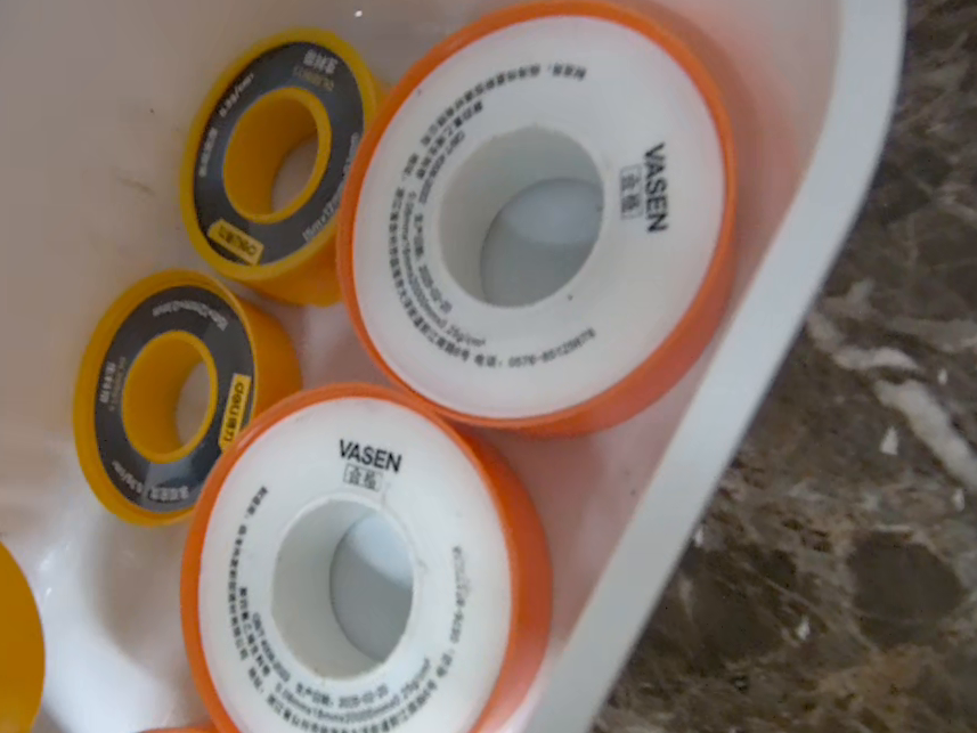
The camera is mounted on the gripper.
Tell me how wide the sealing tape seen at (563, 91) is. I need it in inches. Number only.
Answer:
2.8
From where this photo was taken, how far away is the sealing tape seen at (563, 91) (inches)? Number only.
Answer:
5.3
